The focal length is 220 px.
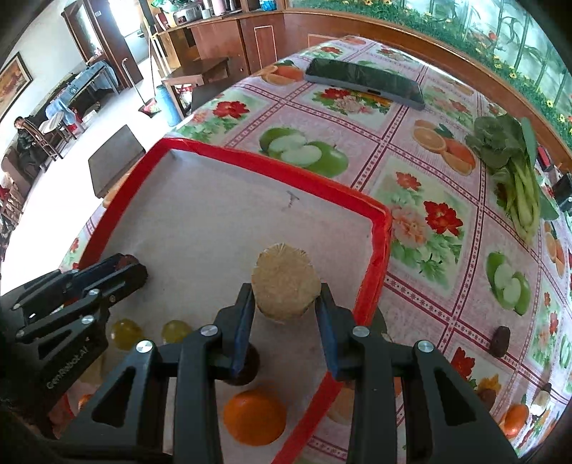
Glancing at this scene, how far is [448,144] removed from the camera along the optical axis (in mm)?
184

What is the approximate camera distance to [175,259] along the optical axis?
14.8cm

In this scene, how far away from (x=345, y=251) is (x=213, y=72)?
1262 millimetres

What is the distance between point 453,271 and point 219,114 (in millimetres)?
273

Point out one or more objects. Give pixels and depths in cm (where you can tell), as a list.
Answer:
- long dark flat case (365, 84): 21.8 cm
- small dark fruit (501, 341)

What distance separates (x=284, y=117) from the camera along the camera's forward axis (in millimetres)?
208

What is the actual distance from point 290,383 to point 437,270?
5.13 inches

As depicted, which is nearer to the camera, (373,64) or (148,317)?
(148,317)

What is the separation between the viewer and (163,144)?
0.164m

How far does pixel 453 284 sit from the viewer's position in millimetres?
129

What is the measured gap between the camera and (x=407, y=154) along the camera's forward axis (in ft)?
0.589

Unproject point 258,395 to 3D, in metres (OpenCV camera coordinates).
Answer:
(-0.014, 0.086, 0.095)

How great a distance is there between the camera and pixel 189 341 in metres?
0.070

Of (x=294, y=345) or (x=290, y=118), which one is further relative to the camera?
(x=290, y=118)

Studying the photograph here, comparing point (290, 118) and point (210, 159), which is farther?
point (290, 118)

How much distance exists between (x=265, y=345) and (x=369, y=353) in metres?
0.076

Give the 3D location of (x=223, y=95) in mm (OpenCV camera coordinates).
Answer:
(-75, -174, 227)

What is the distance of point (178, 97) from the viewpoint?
3.570ft
